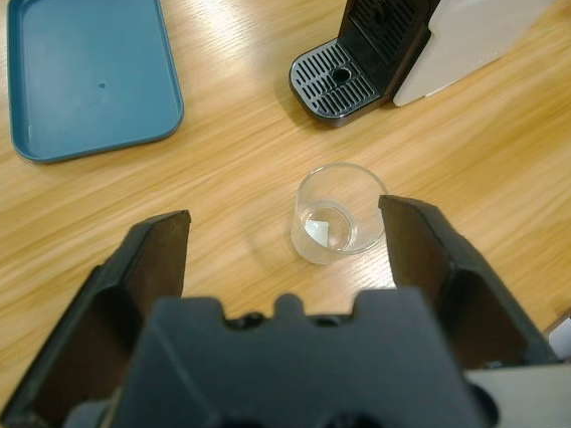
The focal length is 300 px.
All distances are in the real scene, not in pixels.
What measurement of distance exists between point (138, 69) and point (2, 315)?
277 mm

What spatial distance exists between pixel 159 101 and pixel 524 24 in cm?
38.8

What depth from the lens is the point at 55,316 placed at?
25.5 cm

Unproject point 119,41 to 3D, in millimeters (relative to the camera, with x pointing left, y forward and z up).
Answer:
(186, 343, 193)

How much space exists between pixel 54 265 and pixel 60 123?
0.487 ft

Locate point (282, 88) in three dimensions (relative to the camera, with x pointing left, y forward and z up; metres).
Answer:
(0.003, 0.341, 0.138)

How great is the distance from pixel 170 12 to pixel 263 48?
0.119 metres

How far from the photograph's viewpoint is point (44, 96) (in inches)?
12.48

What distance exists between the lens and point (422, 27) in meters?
0.242

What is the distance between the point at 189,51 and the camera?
34.7cm

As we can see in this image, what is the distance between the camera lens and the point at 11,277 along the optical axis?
0.863 ft

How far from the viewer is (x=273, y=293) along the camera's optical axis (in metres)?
0.277

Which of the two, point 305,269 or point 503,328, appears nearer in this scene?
point 503,328

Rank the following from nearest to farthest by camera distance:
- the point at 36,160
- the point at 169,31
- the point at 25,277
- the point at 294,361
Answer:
the point at 294,361
the point at 25,277
the point at 36,160
the point at 169,31

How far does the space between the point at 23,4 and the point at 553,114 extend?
0.639m

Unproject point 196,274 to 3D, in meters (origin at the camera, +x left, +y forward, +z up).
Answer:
(0.084, 0.276, -0.057)

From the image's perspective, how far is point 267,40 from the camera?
359mm

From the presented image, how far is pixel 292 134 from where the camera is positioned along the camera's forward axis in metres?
0.326

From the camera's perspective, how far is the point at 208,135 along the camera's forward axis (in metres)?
0.319

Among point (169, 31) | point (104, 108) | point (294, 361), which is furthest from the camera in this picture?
point (169, 31)

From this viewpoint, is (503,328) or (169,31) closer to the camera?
(503,328)

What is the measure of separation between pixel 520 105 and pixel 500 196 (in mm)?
122

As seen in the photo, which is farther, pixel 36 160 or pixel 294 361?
pixel 36 160
